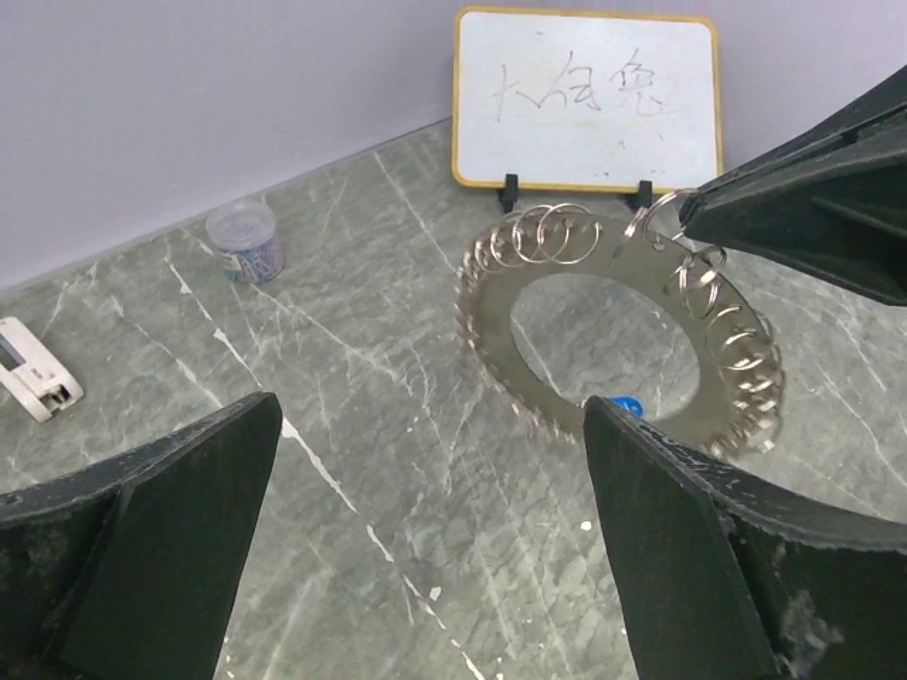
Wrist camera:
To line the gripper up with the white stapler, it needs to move 32 cm to the left.
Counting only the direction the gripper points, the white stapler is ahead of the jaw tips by 16 cm.
